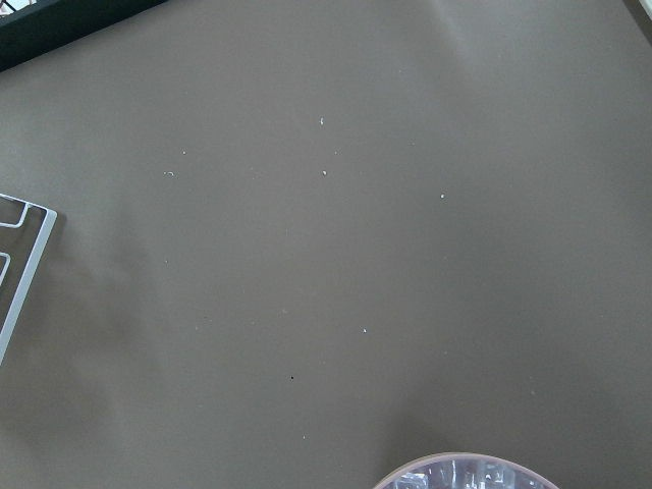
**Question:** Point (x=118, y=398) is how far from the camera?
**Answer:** Roughly 454 mm

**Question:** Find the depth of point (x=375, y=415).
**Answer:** Roughly 431 mm

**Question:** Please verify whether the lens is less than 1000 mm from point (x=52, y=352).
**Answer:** Yes

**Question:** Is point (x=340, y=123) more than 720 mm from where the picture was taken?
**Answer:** No

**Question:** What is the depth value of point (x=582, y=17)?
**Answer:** Roughly 477 mm

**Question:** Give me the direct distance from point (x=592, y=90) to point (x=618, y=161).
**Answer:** Roughly 76 mm

